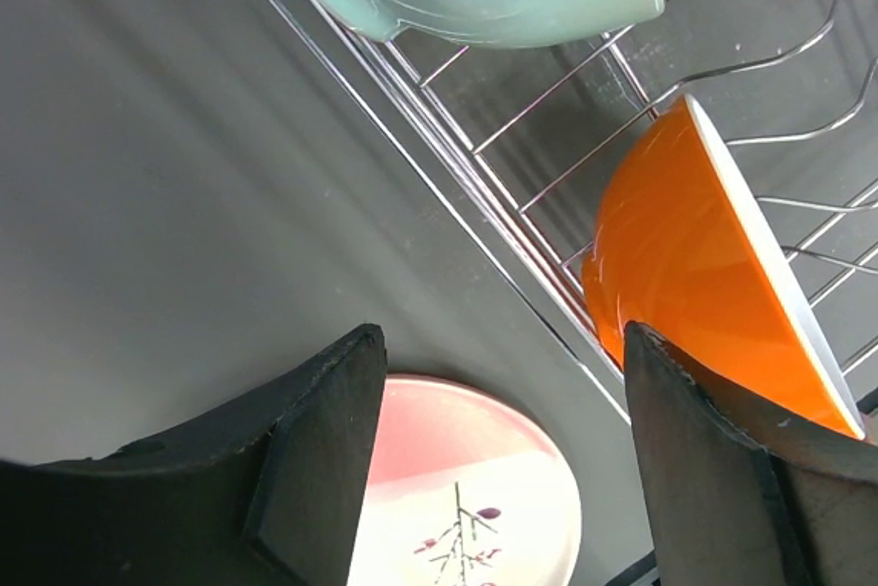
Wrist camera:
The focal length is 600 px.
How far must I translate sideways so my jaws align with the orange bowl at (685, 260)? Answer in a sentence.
Lining my fingers up with the orange bowl at (685, 260) takes a sideways move of 4.4 centimeters right.
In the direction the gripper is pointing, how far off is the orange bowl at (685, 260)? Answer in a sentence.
The along-axis distance from the fingertips to the orange bowl at (685, 260) works out to 1.3 centimeters.
